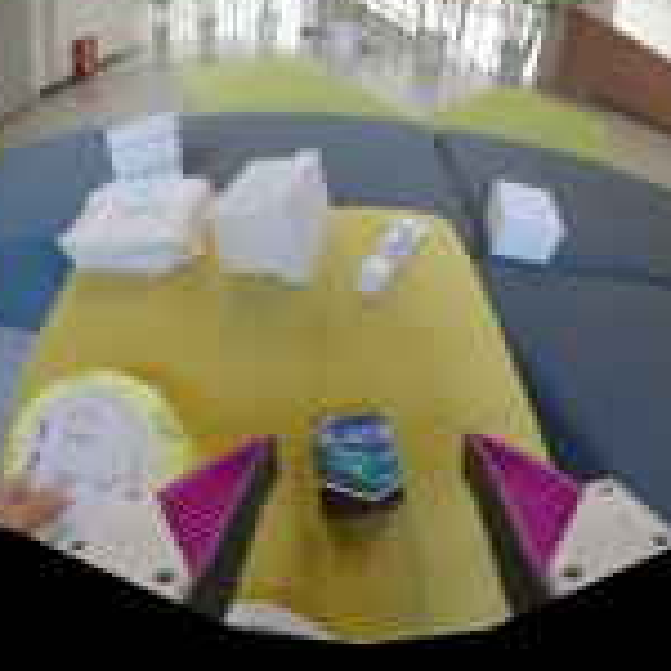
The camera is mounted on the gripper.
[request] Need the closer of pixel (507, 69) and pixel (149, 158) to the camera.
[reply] pixel (149, 158)
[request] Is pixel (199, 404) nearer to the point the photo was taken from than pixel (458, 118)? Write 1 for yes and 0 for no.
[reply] 1
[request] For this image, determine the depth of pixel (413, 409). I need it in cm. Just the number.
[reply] 26.3
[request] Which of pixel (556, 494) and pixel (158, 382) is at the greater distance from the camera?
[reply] pixel (158, 382)
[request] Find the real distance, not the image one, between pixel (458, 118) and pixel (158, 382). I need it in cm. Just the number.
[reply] 93.7
